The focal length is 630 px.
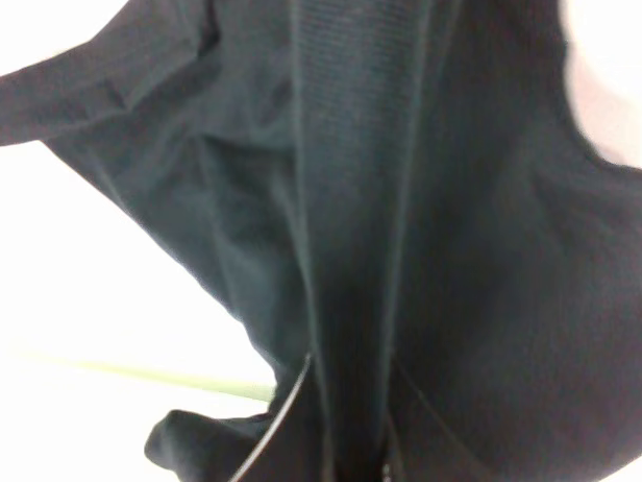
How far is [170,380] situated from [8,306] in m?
0.13

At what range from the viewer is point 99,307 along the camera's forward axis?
1.308 feet

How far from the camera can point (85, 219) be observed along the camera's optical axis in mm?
382

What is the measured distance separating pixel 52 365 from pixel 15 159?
13.9 cm

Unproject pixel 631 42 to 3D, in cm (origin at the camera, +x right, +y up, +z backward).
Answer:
(12.4, 8.0, -25.7)

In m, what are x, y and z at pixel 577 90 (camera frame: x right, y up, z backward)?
(0.107, 0.063, -0.267)

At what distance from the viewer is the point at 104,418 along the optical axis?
1.389 feet

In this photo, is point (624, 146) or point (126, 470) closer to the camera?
point (624, 146)

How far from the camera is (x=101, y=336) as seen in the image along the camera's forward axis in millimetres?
405

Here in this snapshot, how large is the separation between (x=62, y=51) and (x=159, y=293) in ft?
0.47

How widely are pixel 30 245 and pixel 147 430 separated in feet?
0.46

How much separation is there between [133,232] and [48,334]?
10.9 cm

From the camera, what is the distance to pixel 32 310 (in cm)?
42.1

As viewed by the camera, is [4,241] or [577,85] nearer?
[577,85]

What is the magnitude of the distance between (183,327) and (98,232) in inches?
3.02

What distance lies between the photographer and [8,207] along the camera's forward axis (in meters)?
0.40

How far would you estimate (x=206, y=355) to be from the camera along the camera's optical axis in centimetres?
37.8

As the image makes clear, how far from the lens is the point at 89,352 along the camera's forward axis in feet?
1.35

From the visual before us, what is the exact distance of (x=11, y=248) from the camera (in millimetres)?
412

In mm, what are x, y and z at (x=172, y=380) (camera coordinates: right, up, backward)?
(-92, -86, -394)

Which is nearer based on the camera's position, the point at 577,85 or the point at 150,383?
the point at 577,85
